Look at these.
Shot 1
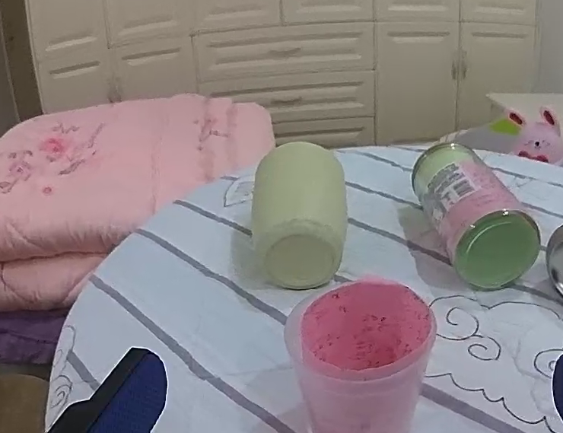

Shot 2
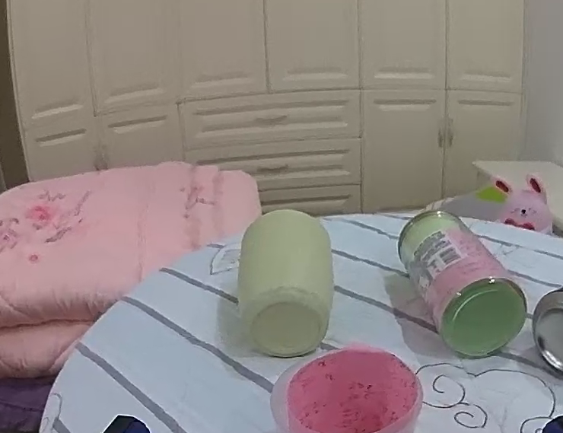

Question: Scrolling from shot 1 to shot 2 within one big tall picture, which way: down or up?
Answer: up

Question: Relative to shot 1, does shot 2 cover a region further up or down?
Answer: up

